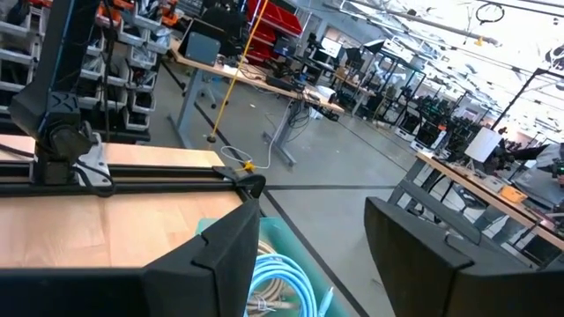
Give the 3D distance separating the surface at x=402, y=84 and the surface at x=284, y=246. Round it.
Straight line: 223 in.
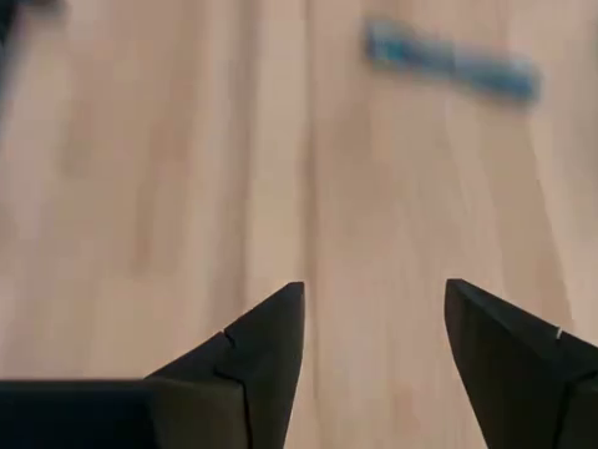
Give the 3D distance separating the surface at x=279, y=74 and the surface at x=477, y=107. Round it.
Straight line: 7 in.
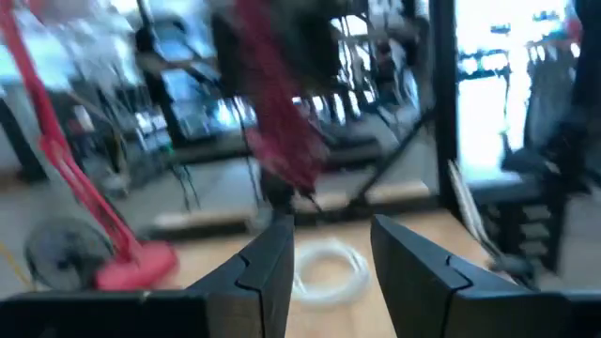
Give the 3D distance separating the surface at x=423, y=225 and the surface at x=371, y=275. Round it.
Straight line: 8 in.
